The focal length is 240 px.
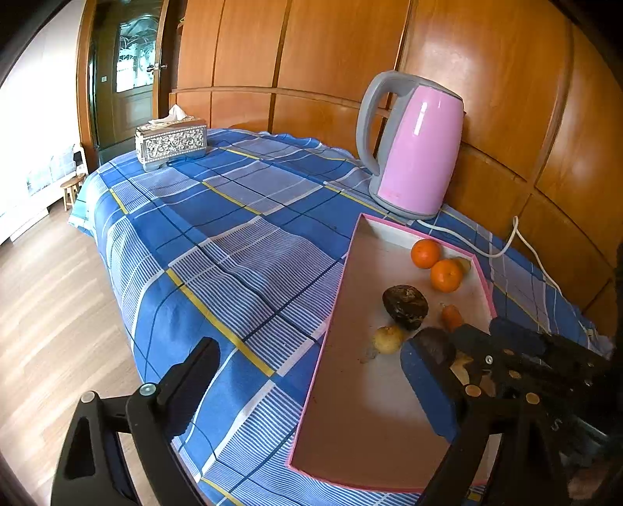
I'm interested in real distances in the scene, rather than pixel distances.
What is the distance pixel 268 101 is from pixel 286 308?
2.409 ft

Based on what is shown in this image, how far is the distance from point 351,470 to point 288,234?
0.27 m

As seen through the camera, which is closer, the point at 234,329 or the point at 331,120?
the point at 234,329

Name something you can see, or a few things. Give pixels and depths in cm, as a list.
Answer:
- blue checked tablecloth (218,234): 28.7 cm
- pink kettle (417,152): 31.8 cm

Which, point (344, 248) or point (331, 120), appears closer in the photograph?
point (344, 248)

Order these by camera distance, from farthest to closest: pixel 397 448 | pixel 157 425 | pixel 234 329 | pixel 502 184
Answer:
1. pixel 502 184
2. pixel 234 329
3. pixel 397 448
4. pixel 157 425

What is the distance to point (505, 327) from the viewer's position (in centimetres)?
14.3

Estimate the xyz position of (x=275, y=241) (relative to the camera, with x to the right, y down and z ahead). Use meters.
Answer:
(-0.042, -0.037, 0.294)

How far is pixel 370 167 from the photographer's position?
37.2 cm

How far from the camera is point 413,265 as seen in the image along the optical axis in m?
0.29

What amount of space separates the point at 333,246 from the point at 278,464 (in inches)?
9.85

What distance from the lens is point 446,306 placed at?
0.746 feet

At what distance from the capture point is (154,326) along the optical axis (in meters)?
0.20

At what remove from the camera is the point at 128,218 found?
288 mm

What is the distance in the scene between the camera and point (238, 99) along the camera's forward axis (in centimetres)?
69.3

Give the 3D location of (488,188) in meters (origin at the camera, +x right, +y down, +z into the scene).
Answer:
(0.411, -0.190, 0.414)

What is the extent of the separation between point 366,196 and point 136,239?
1.283ft

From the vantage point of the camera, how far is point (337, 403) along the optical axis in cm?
16.0
